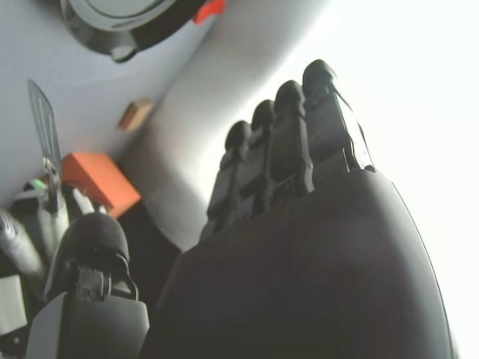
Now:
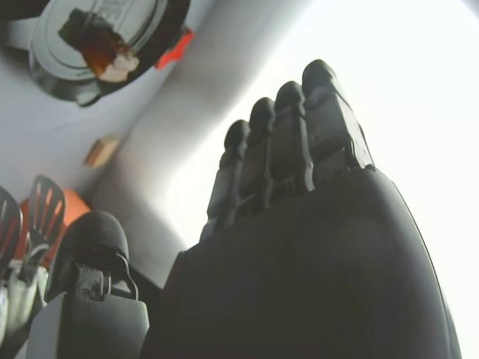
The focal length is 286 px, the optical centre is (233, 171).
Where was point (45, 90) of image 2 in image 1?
[79, 40]
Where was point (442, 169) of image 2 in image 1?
out of view
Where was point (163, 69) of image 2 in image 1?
[202, 24]
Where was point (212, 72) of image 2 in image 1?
[255, 31]
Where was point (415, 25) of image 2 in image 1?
out of view
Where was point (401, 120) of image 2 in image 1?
[470, 92]
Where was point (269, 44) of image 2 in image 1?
out of view
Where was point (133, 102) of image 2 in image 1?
[169, 63]
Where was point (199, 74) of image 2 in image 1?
[240, 33]
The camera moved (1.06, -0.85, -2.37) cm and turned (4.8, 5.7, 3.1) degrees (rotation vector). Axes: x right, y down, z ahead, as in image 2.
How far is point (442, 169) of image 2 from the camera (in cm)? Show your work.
Same point in image 1: out of view, so can't triangulate
Estimated depth: about 39.7 cm
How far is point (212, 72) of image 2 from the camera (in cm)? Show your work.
Same point in image 1: (255, 31)
Lens distortion: small
With the camera's turn undone = (255, 31) rotated by (-4.8, -5.7, -3.1) degrees = (220, 60)
Disparity in y = 60 - 72 = -12 px
Pixels from centre = 60 - 171 = -111 px
Depth = (focal length * move down - pixels from centre * move ahead) / disparity = (286 * (-0.85) - (-111) * (-2.37)) / (-12) = (-243.1 - 263.07) / (-12) = -506.17 / (-12) = 42.2 cm
